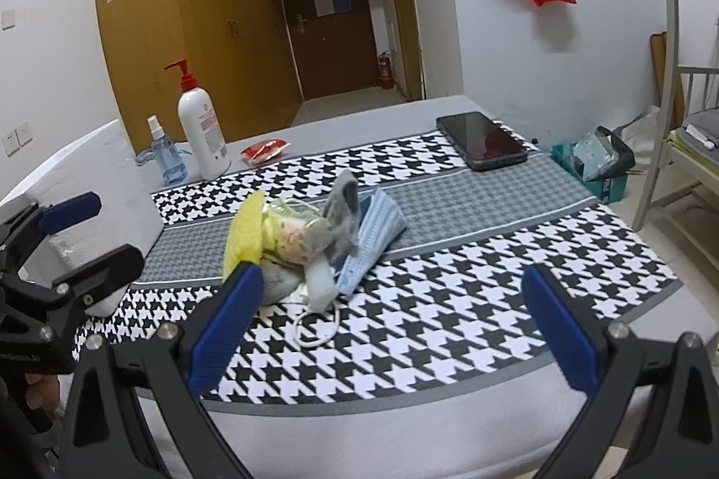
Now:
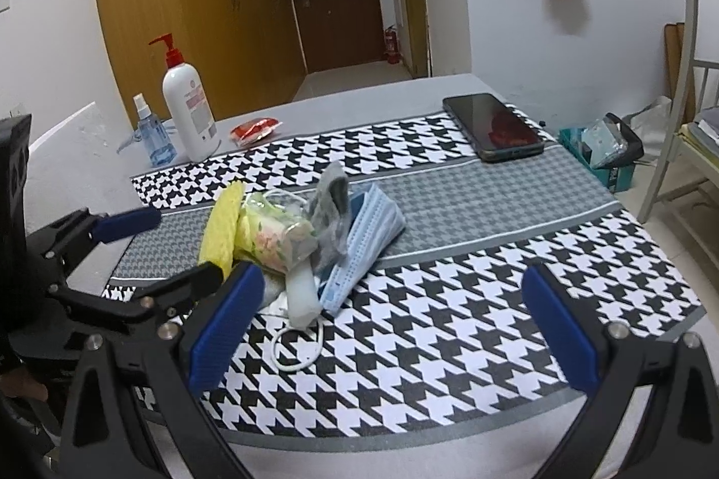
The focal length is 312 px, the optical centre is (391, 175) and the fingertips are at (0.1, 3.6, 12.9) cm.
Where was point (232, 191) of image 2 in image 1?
[253, 198]
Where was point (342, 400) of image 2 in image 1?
[358, 368]
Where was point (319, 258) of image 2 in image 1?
[335, 250]
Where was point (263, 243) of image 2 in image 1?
[286, 238]
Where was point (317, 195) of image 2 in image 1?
[331, 198]
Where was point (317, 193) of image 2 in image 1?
[331, 197]
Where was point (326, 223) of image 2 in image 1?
[339, 221]
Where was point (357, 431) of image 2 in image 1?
[372, 393]
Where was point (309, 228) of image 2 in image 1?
[326, 223]
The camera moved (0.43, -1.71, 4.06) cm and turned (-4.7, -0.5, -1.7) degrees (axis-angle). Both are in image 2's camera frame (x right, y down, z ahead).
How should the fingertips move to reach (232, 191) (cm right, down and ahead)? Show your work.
Match in image 1: (253, 198)
Lens distortion: too large to triangulate
Depth by eye ≈ 22.4 cm
Right of the camera ≈ -12.7 cm
Down from the camera ≈ 1.3 cm
From the fingertips = (right, down, depth) - fingertips = (-12.7, 1.3, 22.4) - (0.1, 3.6, 12.9) = (-12.8, -2.3, 9.5) cm
Between the fingers? no
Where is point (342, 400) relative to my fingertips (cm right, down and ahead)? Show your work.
Match in image 1: (358, 368)
Lens distortion: too large to triangulate
Depth by eye ≈ 13.7 cm
Right of the camera ≈ -2.7 cm
Down from the camera ≈ 12.4 cm
From the fingertips = (right, down, depth) - fingertips = (-2.7, 12.4, 13.7) - (0.1, 3.6, 12.9) = (-2.8, 8.8, 0.8) cm
Between the fingers? no
